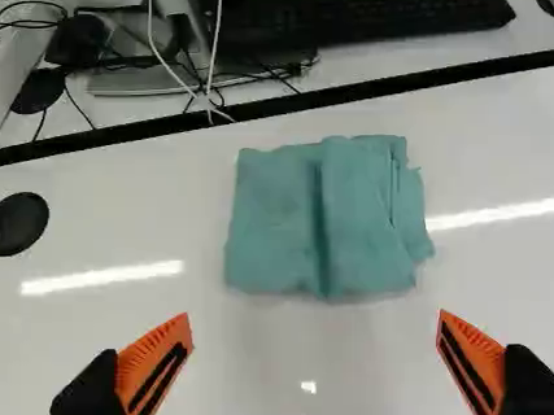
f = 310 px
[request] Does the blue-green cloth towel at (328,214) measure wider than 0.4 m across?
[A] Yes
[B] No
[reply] [B] No
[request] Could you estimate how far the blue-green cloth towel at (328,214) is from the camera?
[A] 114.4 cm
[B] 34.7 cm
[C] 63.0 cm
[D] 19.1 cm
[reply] [B] 34.7 cm
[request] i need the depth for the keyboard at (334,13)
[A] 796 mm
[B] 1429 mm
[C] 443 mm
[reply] [C] 443 mm
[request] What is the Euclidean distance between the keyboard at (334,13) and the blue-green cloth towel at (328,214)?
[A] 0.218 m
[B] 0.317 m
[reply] [B] 0.317 m
